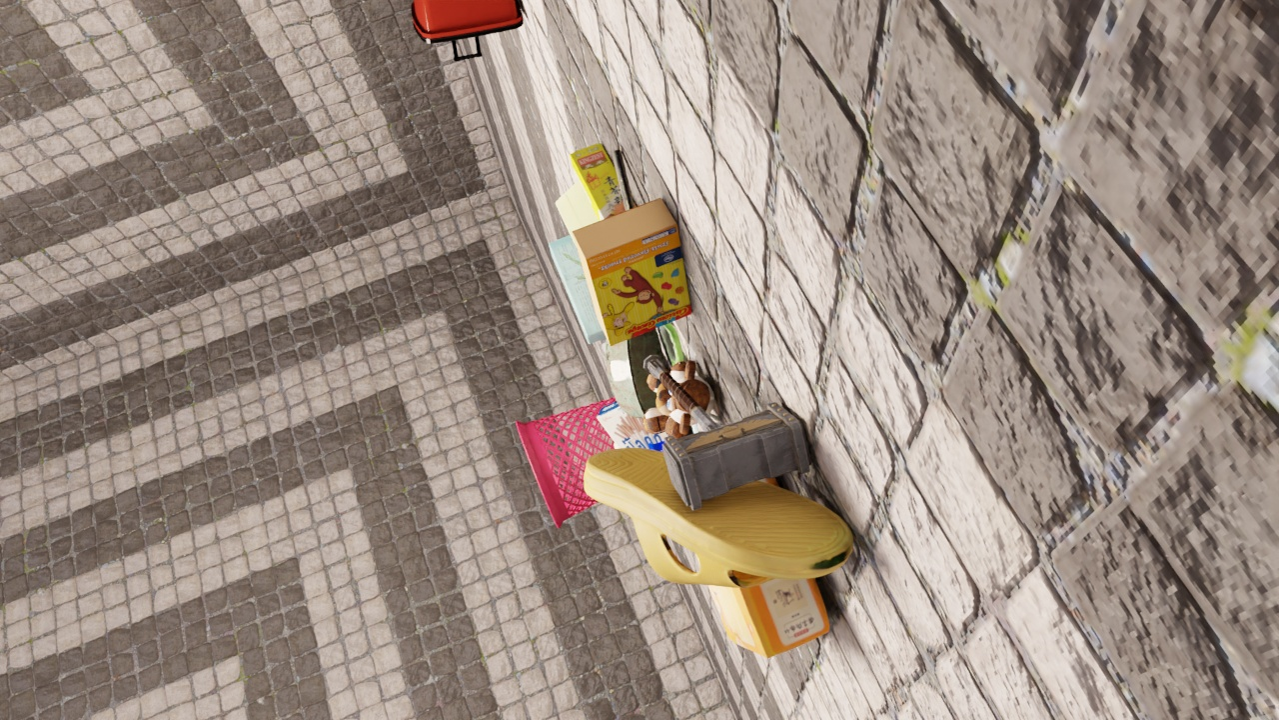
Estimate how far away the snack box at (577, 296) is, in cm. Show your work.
Edge pixels: (559, 238), (594, 342)
Physical span across the view ≈ 17.6 cm
Apparent span = sqrt((594 - 559)^2 + (342 - 238)^2) = 110 px
Focal length ≈ 920 px
Distance = focal length * physical span / apparent span = 920 * 17.6 / 110 = 147.2 cm
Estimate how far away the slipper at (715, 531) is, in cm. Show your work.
Edge pixels: (583, 479), (851, 555)
Physical span across the view ≈ 22.0 cm
Apparent span = sqrt((851 - 583)^2 + (555 - 479)^2) = 279 px
Distance = focal length * physical span / apparent span = 920 * 22.0 / 279 = 72.5 cm
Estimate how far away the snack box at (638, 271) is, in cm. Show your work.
Edge pixels: (611, 216), (652, 330)
Physical span across the view ≈ 11.6 cm
Apparent span = sqrt((652 - 611)^2 + (330 - 216)^2) = 121 px
Distance = focal length * physical span / apparent span = 920 * 11.6 / 121 = 88.2 cm
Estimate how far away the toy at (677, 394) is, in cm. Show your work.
Edge pixels: (645, 358), (709, 431)
Physical span across the view ≈ 10.5 cm
Apparent span = sqrt((709 - 645)^2 + (431 - 358)^2) = 97 px
Distance = focal length * physical span / apparent span = 920 * 10.5 / 97 = 99.6 cm
